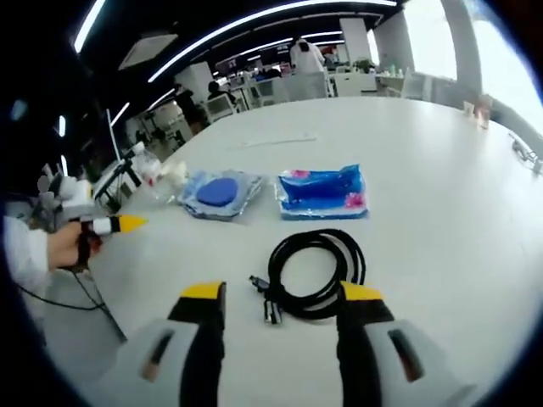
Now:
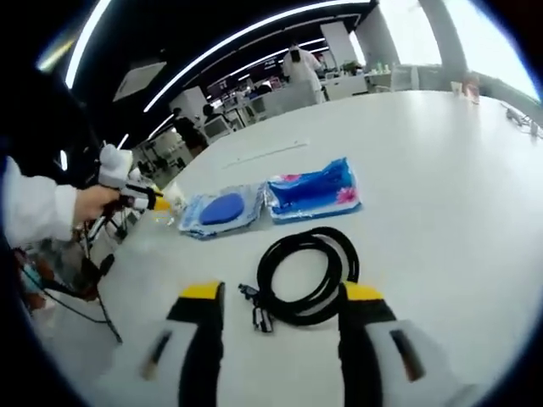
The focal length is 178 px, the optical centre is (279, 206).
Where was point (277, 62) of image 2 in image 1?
[289, 48]
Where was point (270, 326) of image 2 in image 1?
[279, 318]
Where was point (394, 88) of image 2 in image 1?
[404, 94]
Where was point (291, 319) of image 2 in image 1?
[300, 313]
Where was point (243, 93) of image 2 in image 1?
[251, 74]
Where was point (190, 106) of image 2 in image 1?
[196, 81]
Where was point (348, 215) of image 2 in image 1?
[355, 220]
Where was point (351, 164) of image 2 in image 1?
[363, 171]
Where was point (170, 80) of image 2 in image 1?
[179, 54]
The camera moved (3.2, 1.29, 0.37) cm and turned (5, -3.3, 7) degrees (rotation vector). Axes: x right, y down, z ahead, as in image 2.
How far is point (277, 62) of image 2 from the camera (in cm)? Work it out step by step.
Match in image 1: (289, 48)
Lens distortion: too large to triangulate
Estimated depth: about 242.2 cm
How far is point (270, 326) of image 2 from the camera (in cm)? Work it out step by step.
Match in image 1: (279, 318)
Lens distortion: too large to triangulate
Estimated depth: about 13.7 cm
